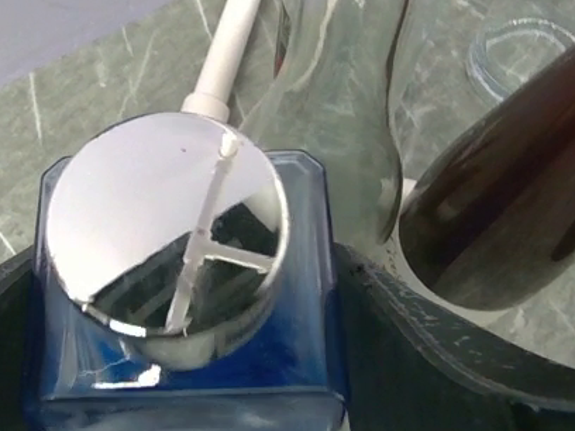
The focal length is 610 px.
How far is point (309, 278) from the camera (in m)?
0.12
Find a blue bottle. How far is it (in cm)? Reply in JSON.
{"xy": [219, 390], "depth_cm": 10.6}
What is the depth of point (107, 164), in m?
0.10
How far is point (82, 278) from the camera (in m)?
0.09
